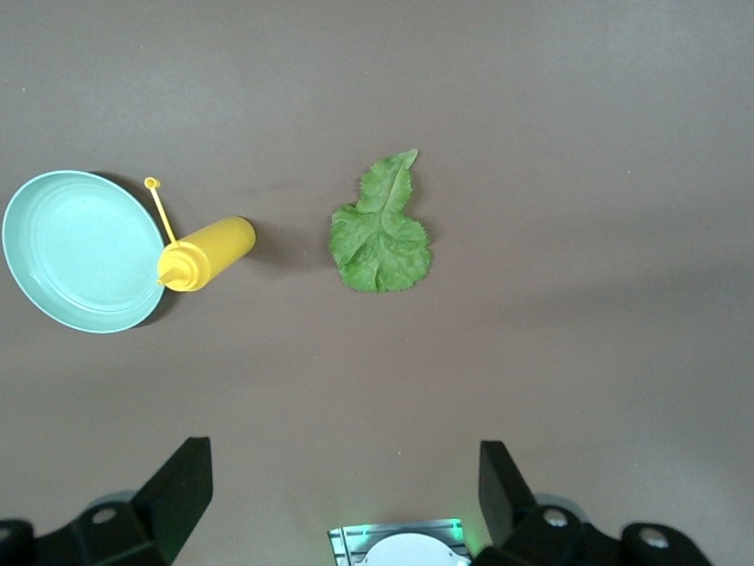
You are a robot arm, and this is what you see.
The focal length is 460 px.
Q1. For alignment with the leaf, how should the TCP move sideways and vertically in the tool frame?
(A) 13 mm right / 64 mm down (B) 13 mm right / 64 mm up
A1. (B) 13 mm right / 64 mm up

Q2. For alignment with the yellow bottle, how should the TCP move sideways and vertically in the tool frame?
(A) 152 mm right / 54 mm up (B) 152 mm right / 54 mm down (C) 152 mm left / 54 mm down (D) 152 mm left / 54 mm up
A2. (D) 152 mm left / 54 mm up

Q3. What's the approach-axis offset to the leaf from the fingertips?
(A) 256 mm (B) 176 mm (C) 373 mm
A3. (C) 373 mm

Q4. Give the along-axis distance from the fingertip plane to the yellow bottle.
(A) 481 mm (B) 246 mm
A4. (B) 246 mm

